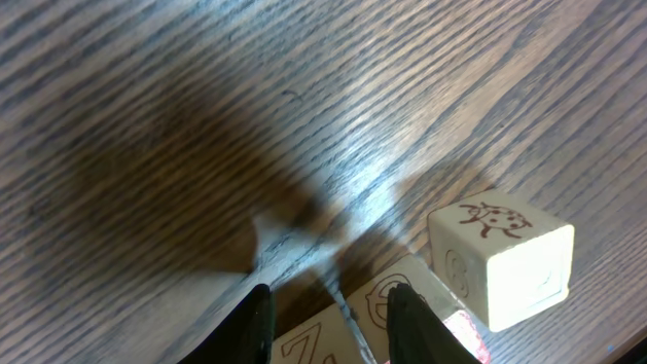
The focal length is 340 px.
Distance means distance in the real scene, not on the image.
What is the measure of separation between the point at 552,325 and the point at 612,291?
0.037 metres

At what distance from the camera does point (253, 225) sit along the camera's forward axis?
0.101 m

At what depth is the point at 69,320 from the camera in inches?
3.75

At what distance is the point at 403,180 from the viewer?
11.0cm

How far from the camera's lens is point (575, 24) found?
108mm

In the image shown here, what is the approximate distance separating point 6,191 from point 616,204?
8.45 inches

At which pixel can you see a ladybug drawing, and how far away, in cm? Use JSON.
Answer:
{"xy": [498, 218], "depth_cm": 10.3}

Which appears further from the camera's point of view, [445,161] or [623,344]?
[623,344]

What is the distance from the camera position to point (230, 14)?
81 millimetres

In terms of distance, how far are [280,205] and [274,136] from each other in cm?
2.1

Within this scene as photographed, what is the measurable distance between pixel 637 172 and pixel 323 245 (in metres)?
0.140

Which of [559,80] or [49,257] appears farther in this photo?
[559,80]

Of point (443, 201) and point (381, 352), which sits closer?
point (381, 352)

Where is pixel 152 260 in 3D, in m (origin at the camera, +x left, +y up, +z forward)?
(0.049, -0.023, 0.096)

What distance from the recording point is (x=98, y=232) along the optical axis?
90 mm

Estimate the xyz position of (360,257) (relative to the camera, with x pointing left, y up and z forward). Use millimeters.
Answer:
(-13, -26, 115)

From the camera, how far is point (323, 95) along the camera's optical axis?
9.4cm

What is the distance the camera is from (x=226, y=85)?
0.086m
